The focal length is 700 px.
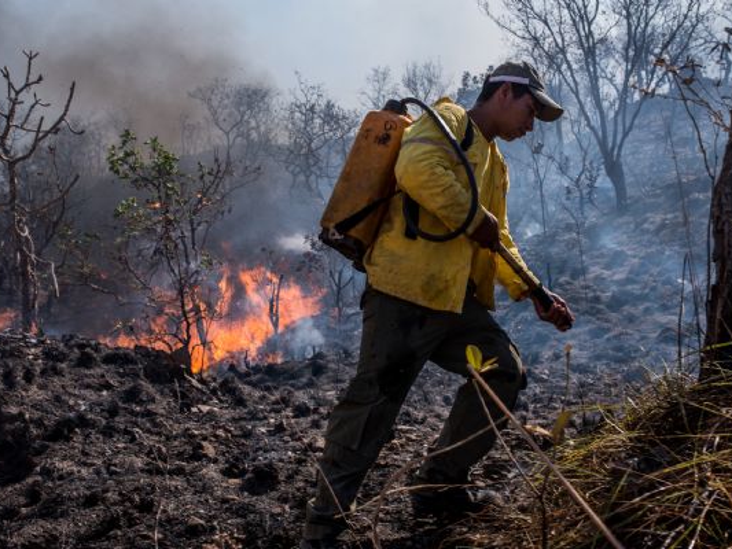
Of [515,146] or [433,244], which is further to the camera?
[515,146]

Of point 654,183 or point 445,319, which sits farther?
point 654,183

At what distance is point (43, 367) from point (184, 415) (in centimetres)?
152

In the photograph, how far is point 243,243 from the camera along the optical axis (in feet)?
100.0

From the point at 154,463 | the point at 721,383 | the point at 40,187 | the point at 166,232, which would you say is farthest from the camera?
the point at 40,187

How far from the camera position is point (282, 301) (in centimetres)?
2135

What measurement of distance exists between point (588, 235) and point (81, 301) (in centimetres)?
1544

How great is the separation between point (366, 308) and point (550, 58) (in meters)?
18.8

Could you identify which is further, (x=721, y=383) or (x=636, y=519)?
(x=721, y=383)

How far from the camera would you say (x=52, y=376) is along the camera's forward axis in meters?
5.80

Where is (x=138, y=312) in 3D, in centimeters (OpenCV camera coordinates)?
(-678, 112, 2101)

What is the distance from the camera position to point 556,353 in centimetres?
1076

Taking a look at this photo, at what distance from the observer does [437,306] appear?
2693mm

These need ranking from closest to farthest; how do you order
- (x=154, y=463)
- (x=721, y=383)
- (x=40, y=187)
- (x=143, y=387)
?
(x=721, y=383) < (x=154, y=463) < (x=143, y=387) < (x=40, y=187)

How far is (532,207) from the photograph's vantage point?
25.9m

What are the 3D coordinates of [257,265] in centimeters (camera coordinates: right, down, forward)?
(-406, -34, 2641)

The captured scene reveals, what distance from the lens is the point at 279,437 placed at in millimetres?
4544

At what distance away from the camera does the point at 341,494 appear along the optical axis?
269cm

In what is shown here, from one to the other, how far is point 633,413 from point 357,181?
135cm

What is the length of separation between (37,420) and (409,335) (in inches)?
118

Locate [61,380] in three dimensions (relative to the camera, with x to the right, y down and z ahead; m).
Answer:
(-2.46, 0.86, 5.72)

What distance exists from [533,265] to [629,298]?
12.1 feet

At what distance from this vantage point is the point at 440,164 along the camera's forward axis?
8.55 ft
